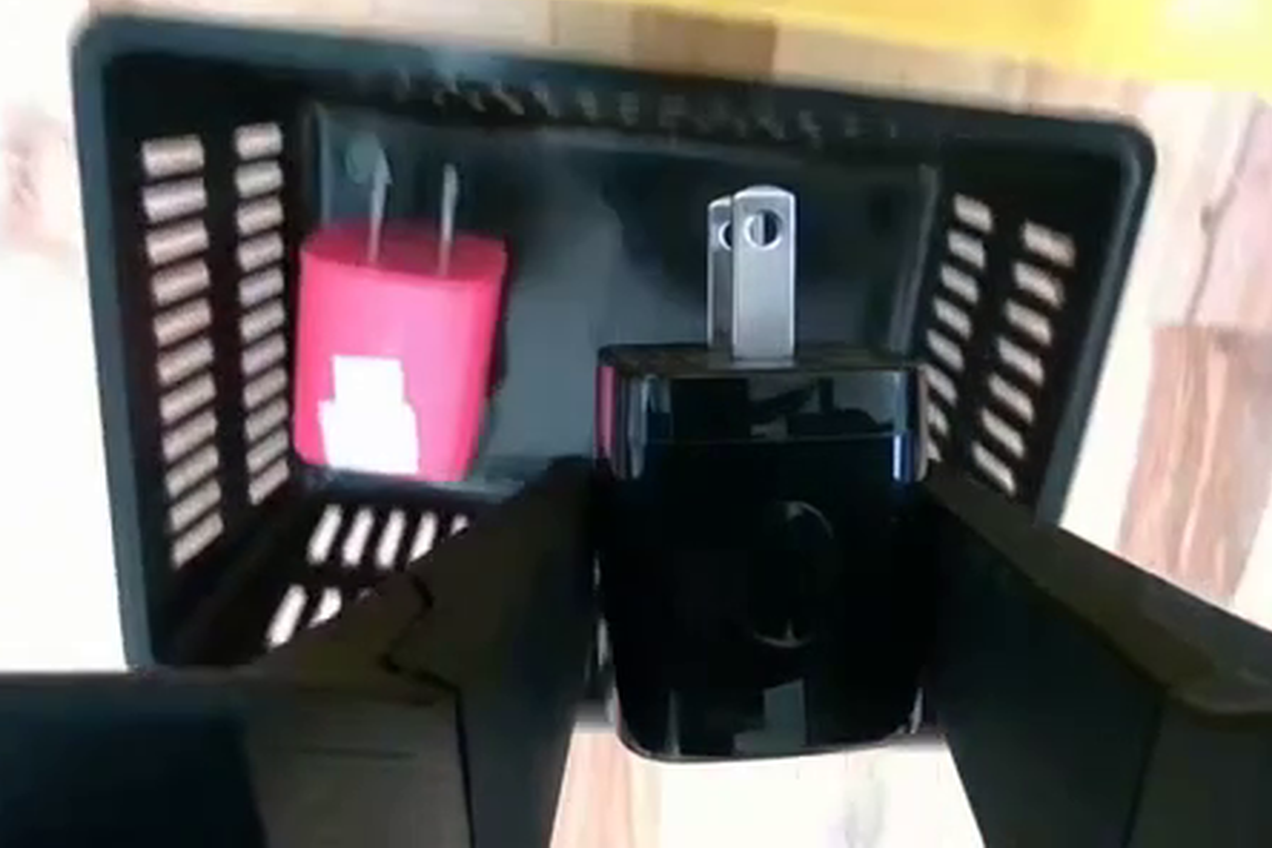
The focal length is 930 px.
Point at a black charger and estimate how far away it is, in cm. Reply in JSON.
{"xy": [766, 580], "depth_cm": 8.8}
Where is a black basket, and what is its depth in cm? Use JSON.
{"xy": [969, 207], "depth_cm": 17.7}
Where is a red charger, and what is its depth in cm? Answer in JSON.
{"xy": [396, 279], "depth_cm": 15.7}
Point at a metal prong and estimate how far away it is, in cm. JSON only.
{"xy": [760, 204], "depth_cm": 9.5}
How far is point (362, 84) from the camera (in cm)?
15.0
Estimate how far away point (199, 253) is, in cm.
15.3
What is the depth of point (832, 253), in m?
0.192
